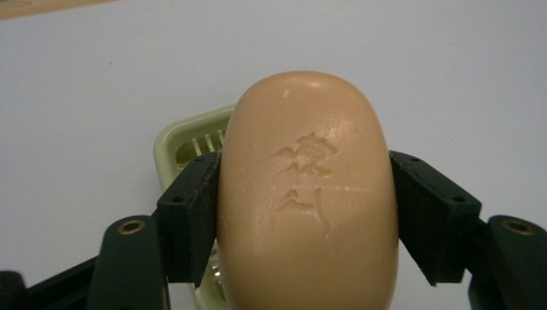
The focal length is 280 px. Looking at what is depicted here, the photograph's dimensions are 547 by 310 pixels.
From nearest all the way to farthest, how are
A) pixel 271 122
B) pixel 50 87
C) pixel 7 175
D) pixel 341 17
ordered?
1. pixel 271 122
2. pixel 7 175
3. pixel 50 87
4. pixel 341 17

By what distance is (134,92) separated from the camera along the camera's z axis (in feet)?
0.738

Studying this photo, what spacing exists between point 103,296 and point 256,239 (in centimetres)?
3.6

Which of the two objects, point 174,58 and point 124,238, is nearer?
point 124,238

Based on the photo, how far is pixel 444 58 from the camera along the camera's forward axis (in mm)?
260

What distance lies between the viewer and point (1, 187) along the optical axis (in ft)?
0.595

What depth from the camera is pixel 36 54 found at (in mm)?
241

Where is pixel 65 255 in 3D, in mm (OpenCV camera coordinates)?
(-123, 59, 163)

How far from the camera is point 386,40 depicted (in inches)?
10.58

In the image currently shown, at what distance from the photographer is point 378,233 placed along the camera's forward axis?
3.00 inches

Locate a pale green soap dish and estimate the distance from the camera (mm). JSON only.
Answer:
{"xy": [187, 138], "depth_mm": 178}

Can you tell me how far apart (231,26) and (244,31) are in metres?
0.014

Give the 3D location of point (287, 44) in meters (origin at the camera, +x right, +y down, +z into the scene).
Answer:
(0.012, -0.103, 0.260)

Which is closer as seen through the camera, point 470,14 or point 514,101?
point 514,101

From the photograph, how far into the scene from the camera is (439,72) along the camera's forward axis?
25.0cm

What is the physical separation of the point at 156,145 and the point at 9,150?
12.0 cm

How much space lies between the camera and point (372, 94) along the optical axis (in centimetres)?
23.4

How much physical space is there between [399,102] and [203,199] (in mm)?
206
